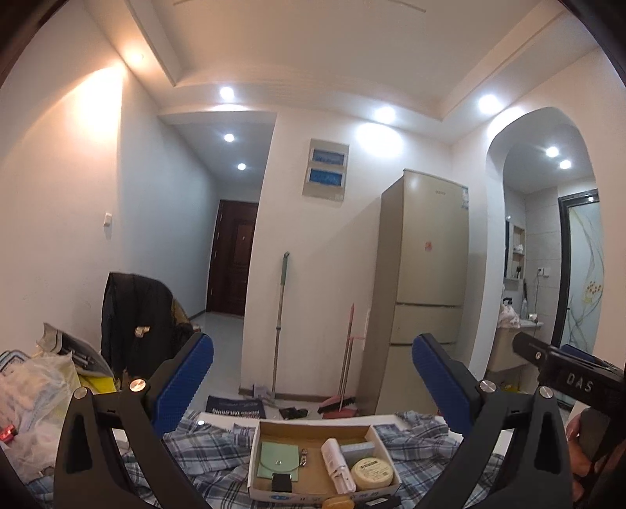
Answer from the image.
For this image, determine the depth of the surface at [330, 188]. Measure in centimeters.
~180.7 centimeters
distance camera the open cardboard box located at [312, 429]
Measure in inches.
~16.1 inches
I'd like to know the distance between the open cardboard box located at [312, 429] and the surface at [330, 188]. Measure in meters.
~1.684 meters
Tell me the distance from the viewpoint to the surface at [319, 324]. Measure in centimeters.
~176.7 centimeters
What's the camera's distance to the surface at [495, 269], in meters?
~1.460 meters
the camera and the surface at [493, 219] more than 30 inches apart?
yes
